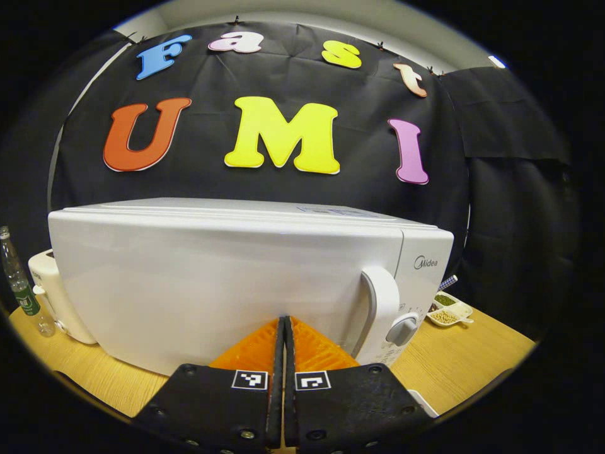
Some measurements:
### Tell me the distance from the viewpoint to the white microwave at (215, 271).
112 millimetres

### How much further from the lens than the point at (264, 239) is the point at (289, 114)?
414 millimetres

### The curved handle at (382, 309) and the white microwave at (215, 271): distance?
108 millimetres

